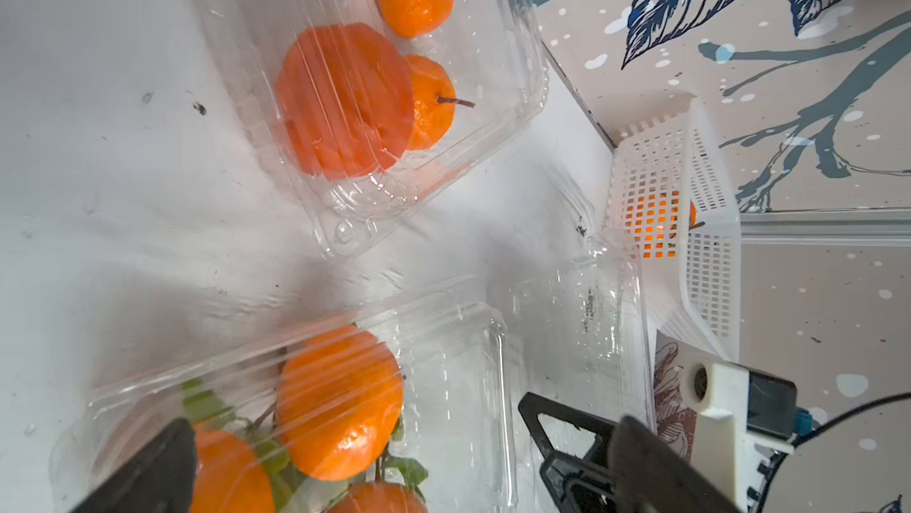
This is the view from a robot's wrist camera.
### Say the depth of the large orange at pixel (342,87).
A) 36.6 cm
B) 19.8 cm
B

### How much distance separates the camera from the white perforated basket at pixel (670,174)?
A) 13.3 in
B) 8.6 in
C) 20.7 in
C

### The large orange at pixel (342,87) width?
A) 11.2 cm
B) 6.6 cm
B

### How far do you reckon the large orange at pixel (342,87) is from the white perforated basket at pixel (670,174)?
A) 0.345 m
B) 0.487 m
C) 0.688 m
B

